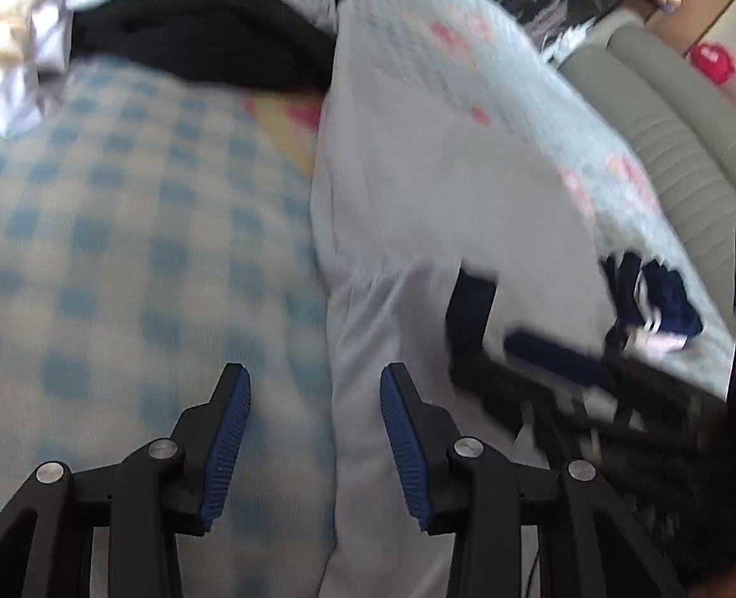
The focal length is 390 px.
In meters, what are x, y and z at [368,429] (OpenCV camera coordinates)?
(0.001, 0.047, 0.138)

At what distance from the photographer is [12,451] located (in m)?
0.063

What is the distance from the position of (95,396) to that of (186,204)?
8.3 cm

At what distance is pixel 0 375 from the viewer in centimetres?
6.9

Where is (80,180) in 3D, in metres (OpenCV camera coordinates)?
(-0.111, -0.046, 0.118)

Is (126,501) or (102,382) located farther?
(102,382)

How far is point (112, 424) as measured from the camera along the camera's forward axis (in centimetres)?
8.6

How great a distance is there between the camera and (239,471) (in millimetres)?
108

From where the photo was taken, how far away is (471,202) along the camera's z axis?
0.959ft

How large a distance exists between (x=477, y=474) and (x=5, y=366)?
4.78 inches

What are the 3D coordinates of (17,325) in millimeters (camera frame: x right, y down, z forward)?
(-101, 10, 81)

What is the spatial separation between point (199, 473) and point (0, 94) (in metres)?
0.180

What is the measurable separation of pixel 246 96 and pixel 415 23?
51.6 cm

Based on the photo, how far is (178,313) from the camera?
11.8 cm

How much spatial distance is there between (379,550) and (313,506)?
0.031 m

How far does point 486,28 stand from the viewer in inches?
32.08

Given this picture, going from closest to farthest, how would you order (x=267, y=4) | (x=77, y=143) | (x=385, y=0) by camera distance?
(x=77, y=143) < (x=267, y=4) < (x=385, y=0)

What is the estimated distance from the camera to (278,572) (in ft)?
0.327

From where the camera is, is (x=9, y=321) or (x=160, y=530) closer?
(x=160, y=530)

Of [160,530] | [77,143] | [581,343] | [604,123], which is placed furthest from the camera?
[604,123]

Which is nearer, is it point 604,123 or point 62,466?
point 62,466

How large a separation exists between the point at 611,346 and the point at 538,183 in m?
0.206

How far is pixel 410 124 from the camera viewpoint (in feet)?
0.998
